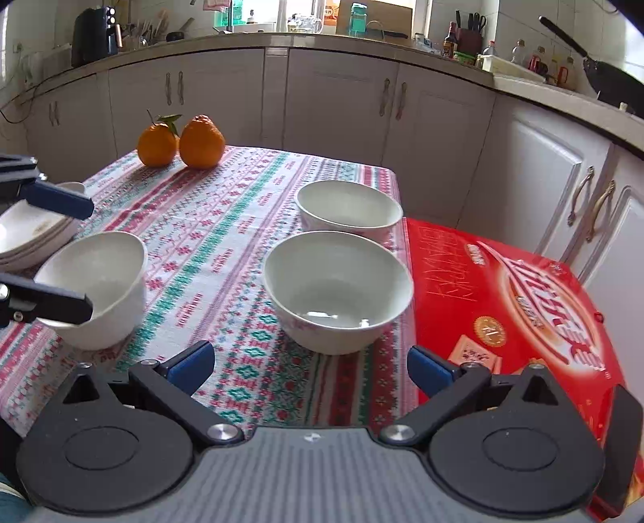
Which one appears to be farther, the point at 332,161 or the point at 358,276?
the point at 332,161

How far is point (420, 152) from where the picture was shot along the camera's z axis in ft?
3.278

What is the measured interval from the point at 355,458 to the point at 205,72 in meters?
1.225

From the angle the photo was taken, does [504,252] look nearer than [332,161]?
Yes

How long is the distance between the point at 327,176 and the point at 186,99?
2.899 ft

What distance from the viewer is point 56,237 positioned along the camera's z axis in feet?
0.811

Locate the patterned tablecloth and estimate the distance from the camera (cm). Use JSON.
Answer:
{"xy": [226, 225], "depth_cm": 34.0}

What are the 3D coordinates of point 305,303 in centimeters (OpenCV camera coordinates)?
(-0.5, 2.3, 25.3)

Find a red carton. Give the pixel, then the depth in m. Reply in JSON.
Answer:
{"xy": [503, 306], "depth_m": 0.293}

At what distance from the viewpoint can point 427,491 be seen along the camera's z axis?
0.119 feet

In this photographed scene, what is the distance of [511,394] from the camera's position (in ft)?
0.223

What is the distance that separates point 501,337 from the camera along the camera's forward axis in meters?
0.260

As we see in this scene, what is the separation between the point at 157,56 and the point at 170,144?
31.58 inches

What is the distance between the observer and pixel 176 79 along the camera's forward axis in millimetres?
900

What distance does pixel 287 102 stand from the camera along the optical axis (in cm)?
94.9

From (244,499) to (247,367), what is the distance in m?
0.176

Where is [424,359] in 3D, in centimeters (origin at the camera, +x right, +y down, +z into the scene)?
(4.7, 3.5, 11.7)

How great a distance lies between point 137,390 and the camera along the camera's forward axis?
0.080 meters

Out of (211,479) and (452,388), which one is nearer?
(211,479)
